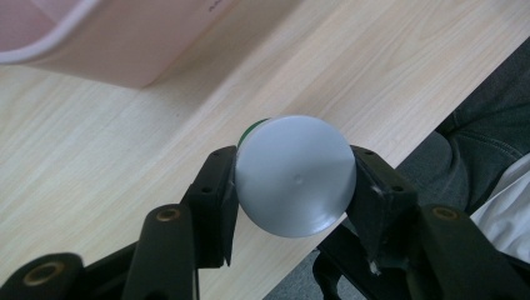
The width across the grey disc at pixel (294, 174) works out to 3.8cm.
The grey disc at pixel (294, 174) lies at roughly 8.1cm from the camera.
